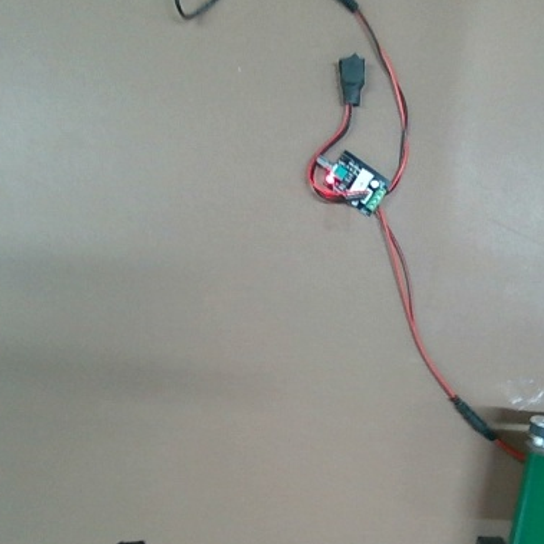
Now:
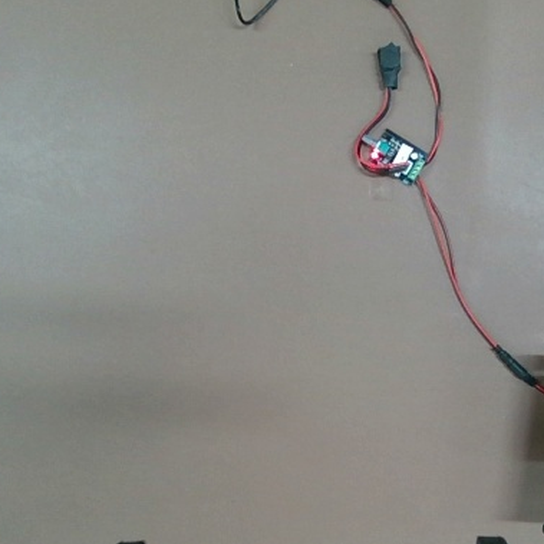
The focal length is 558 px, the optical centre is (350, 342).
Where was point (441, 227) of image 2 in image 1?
[401, 264]
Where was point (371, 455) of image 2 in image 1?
[311, 509]
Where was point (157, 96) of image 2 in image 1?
[78, 94]
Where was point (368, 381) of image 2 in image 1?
[311, 428]
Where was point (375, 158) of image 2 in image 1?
[330, 183]
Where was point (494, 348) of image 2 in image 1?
[452, 398]
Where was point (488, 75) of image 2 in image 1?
[462, 98]
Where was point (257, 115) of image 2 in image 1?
[197, 125]
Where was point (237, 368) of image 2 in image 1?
[164, 409]
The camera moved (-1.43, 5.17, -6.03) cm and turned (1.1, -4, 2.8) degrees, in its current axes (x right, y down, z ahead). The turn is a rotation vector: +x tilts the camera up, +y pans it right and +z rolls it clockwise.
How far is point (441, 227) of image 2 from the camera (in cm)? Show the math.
Same point in image 1: (401, 264)
Lens distortion: small
Corrected for the turn = (401, 264) rotated by (-1.1, 4, -2.8) degrees = (437, 271)
Shift in y = 271 - 227 = 44 px
Pixels from centre = 271 - 342 = -71 px
Depth = (focal length * move down - pixels from centre * move ahead) / shift = (558 * 5.17 - (-71) * (-6.03)) / 44 = (2884.86 - 428.13) / 44 = 2456.73 / 44 = 55.8 cm
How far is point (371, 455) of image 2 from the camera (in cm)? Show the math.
Same point in image 1: (311, 509)
Lens distortion: small
Corrected for the turn = (311, 509) rotated by (-1.1, 4, -2.8) degrees = (358, 521)
Shift in y = 521 - 455 = 66 px
Pixels from centre = 521 - 342 = 179 px
Depth = (focal length * move down - pixels from centre * move ahead) / shift = (558 * 5.17 - 179 * (-6.03)) / 66 = (2884.86 - (-1079.37)) / 66 = 3964.23 / 66 = 60.1 cm
